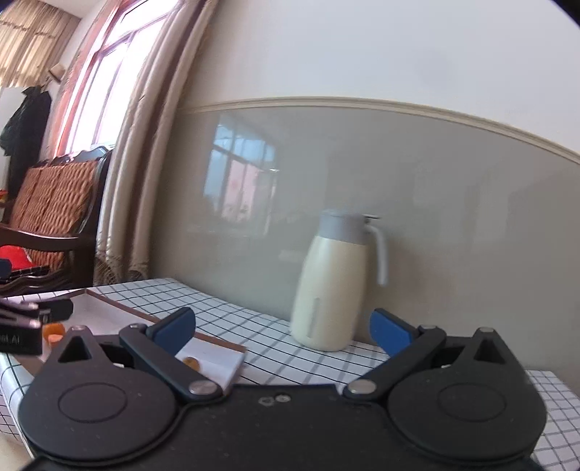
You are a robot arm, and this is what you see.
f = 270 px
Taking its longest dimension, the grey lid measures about 87 millimeters.
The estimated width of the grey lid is 54 millimeters.
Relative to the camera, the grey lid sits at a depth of 487 millimeters.
